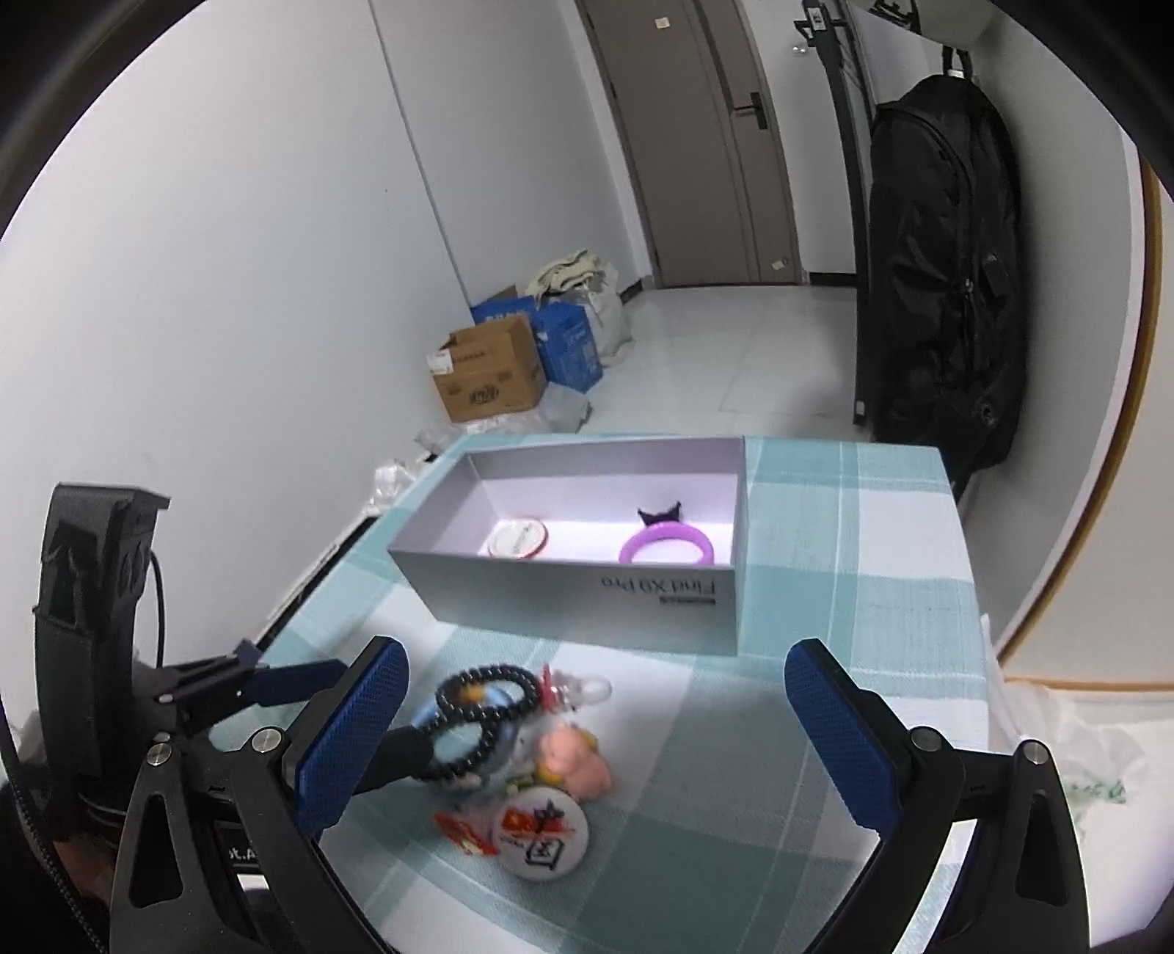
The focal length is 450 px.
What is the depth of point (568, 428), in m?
1.225
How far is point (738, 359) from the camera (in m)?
1.432
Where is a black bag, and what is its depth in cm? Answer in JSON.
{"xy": [947, 319], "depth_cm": 28.8}
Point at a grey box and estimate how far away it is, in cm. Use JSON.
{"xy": [577, 591], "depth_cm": 19.7}
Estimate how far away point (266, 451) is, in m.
0.815
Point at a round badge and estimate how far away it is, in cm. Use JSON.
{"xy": [540, 829], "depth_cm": 14.8}
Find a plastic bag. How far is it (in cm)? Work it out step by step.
Location: (564, 409)
Opposite edges: (421, 430), (589, 403)
Apparent size = sqrt((589 - 421)^2 + (430 - 403)^2) = 170 px
Physical size: about 48.6 cm
Depth = focal length * physical size / apparent size = 450 * 48.6 / 170 = 128.6 cm
